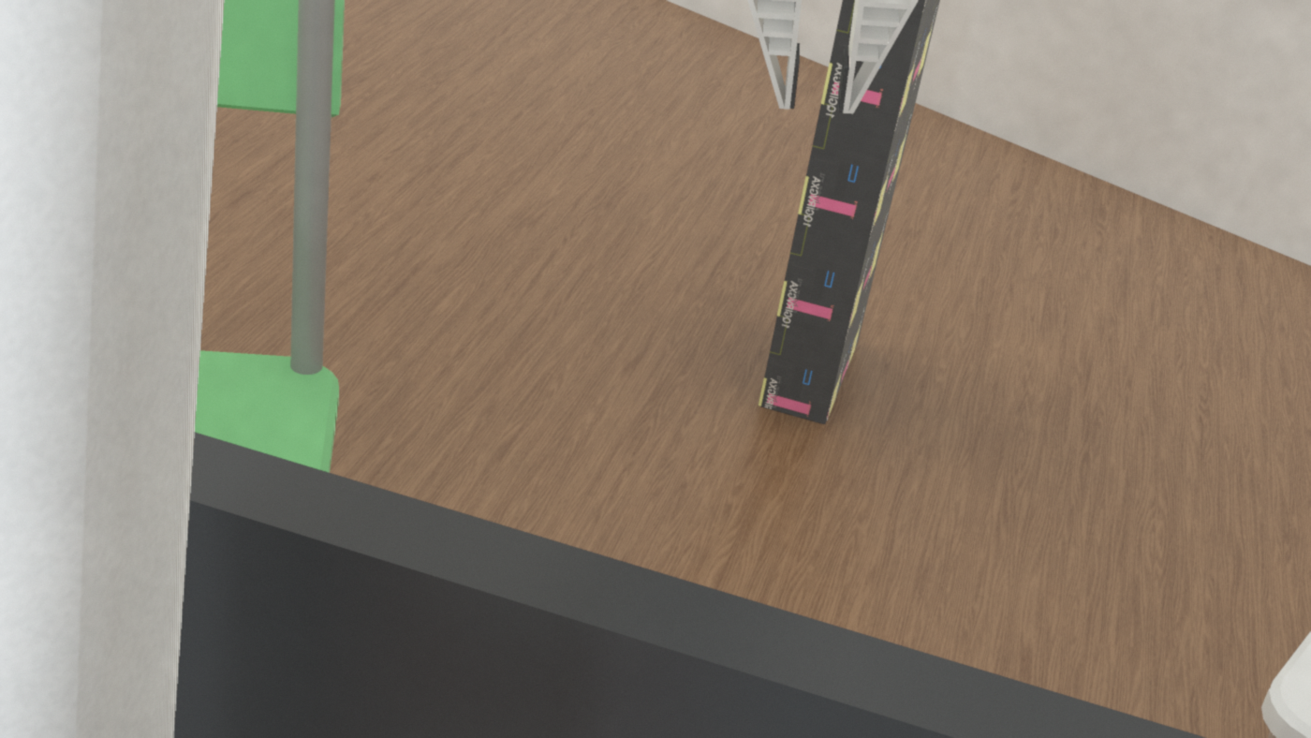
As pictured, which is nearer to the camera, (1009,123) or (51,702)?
(51,702)

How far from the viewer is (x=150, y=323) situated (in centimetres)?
12.8

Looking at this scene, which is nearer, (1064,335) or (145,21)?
(145,21)

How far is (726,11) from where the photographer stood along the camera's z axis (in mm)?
3659

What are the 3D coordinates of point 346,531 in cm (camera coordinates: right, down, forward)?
(-5.9, 3.1, 30.3)

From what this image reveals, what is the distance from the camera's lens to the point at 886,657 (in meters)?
0.29

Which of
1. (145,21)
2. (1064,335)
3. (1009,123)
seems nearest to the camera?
(145,21)

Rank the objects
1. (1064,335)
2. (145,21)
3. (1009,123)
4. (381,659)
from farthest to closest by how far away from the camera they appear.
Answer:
(1009,123) > (1064,335) > (381,659) > (145,21)

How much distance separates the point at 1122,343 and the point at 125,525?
2.63 meters

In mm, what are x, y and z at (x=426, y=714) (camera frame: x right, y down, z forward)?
(-45, 68, 314)

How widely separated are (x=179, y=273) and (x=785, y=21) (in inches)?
14.48

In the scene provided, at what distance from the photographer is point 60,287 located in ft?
0.38

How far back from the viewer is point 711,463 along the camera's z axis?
217.6 centimetres

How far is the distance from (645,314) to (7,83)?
7.839 feet

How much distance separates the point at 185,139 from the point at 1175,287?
2.88m

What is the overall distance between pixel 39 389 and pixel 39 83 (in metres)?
0.02

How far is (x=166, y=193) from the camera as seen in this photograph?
4.92 inches

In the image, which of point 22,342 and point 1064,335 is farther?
point 1064,335

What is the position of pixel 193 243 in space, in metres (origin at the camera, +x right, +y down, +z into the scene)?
(-0.038, -0.010, 0.132)

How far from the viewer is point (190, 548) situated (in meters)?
0.31

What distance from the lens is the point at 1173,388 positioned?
2529mm

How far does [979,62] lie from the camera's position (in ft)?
10.80

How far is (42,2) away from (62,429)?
0.03 metres
